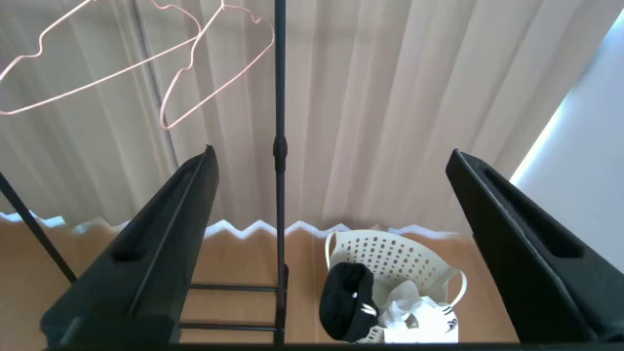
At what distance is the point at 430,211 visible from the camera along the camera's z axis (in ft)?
5.033

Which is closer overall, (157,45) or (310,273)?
(157,45)

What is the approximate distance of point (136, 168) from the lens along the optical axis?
4.167 feet

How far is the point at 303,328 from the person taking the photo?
1.240 metres

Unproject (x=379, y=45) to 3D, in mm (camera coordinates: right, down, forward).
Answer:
(215, -406, 983)

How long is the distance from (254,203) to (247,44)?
73.1cm

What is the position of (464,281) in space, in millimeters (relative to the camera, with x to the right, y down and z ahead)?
(479, 327, 982)

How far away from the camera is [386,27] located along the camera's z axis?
943 millimetres

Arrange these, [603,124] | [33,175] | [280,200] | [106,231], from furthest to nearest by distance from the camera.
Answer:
1. [106,231]
2. [33,175]
3. [603,124]
4. [280,200]

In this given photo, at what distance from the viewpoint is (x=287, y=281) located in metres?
1.358

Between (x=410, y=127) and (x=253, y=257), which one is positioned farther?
(x=253, y=257)

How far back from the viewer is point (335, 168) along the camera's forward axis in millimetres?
1325

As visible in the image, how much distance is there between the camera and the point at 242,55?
1.014 meters

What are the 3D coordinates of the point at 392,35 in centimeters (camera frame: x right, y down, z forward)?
(24.8, -42.6, 95.8)

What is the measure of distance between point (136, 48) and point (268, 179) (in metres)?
0.678

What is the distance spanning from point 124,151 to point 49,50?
39.0cm

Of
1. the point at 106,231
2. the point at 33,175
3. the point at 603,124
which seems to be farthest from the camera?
the point at 106,231

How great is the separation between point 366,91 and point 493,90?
0.441m

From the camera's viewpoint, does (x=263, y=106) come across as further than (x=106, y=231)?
No

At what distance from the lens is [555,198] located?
1.160 meters

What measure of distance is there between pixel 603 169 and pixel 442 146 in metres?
0.490

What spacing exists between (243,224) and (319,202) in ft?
1.267

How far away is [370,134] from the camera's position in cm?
121.4
